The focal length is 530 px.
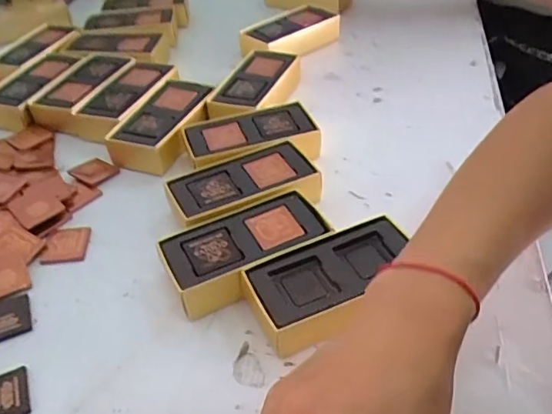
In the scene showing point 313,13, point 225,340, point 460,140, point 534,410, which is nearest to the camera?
point 534,410

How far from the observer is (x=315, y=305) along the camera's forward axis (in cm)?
33.2

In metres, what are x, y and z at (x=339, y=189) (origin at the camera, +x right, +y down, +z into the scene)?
(0.054, -0.015, 0.452)

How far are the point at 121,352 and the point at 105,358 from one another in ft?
0.033

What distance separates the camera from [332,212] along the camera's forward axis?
1.453 feet

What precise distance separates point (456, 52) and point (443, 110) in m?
0.118

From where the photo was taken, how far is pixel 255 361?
1.095ft

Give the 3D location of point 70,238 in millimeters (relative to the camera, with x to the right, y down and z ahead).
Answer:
(-164, 25, 424)

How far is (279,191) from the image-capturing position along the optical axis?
1.333ft

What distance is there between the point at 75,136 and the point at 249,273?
29.7 cm

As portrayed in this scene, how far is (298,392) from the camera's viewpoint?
223 millimetres

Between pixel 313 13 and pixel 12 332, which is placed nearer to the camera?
pixel 12 332

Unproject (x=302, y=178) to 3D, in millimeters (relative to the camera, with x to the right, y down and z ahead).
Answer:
(21, -22, 412)

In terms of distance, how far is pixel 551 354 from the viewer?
325 mm

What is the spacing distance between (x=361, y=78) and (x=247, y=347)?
1.216 feet

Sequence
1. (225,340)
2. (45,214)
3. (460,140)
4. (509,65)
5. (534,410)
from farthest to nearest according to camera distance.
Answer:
(509,65), (460,140), (45,214), (225,340), (534,410)

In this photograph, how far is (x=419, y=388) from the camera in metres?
0.222

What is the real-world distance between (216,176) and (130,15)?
39.6cm

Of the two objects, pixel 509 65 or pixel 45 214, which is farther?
pixel 509 65

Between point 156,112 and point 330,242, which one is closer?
point 330,242

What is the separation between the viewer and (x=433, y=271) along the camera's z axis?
0.861 feet

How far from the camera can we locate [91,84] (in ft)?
1.873

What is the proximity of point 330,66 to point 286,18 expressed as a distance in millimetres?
104
